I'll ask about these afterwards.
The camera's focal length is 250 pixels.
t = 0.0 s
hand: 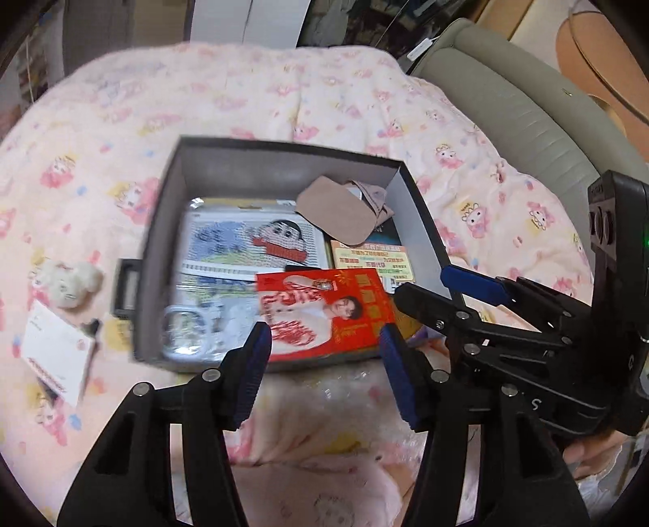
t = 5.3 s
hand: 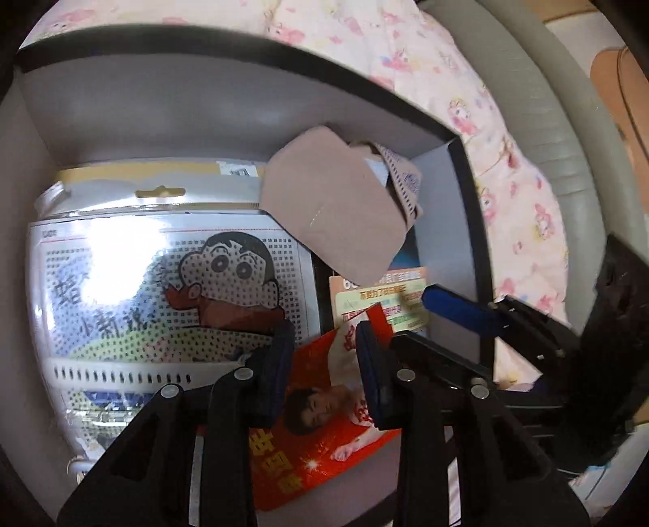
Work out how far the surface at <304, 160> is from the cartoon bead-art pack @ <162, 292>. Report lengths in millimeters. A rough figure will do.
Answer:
106
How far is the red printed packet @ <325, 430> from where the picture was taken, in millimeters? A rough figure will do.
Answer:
119
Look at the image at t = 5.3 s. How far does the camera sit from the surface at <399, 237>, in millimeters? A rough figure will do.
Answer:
170
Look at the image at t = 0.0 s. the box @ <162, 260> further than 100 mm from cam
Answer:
yes
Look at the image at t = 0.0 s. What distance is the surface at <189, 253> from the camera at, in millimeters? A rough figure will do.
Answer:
237
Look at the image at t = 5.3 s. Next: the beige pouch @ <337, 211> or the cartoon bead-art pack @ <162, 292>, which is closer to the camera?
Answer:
cartoon bead-art pack
